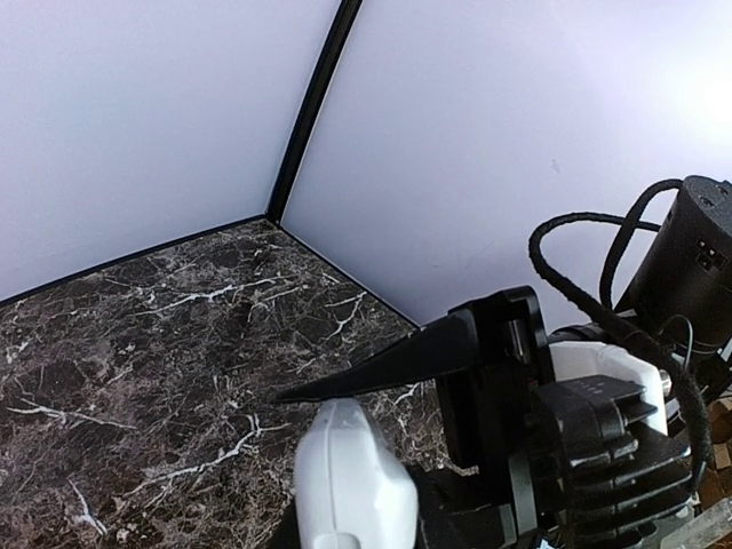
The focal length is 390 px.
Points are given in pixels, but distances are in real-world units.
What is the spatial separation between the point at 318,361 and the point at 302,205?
45.4 centimetres

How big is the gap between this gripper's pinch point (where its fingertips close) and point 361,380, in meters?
0.046

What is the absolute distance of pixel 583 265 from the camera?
2.049ft

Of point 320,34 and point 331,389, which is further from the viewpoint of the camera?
point 320,34

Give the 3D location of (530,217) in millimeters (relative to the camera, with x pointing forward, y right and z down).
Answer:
(655, 312, -105)

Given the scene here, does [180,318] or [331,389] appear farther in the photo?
[180,318]

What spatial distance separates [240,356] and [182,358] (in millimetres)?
86

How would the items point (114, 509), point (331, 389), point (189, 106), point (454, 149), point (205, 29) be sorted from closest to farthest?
point (331, 389)
point (114, 509)
point (205, 29)
point (189, 106)
point (454, 149)

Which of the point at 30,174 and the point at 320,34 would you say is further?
the point at 320,34

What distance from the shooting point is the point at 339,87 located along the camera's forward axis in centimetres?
77.7

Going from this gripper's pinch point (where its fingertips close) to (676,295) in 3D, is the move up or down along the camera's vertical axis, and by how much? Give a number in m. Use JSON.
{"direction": "up", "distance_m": 0.046}

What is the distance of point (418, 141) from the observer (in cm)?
72.6

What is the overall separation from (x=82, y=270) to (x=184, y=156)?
0.877 feet

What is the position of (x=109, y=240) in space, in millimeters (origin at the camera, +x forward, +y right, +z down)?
(577, -422, -61)

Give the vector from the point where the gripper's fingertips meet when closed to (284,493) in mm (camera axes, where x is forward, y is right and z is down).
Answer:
(308, -86, 196)

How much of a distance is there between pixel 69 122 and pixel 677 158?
0.922 metres

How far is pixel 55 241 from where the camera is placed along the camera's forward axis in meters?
0.480

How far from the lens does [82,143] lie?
44.0 centimetres

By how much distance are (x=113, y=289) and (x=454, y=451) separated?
56.1 centimetres

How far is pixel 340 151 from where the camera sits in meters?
0.825

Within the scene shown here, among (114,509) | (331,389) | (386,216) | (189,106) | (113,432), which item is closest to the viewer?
(331,389)

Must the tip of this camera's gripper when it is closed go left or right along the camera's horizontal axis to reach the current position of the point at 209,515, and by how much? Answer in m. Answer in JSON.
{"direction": "left", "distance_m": 0.158}

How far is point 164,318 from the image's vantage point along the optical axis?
53.6cm

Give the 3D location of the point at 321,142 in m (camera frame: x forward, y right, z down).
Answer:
(0.842, -0.077, -0.299)

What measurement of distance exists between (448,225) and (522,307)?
0.629m

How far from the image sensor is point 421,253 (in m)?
0.796

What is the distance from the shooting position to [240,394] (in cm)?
49.1
